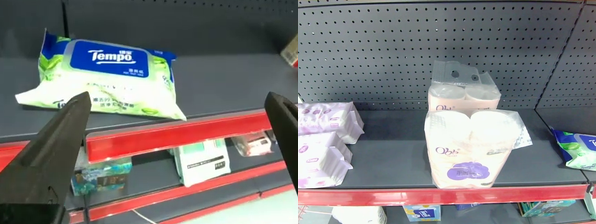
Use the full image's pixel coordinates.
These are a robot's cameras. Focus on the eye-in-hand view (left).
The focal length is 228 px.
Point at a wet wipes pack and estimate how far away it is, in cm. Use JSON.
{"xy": [111, 76], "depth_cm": 27.7}
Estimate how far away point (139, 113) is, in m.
0.309
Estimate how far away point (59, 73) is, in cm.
26.6
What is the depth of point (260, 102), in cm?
40.7
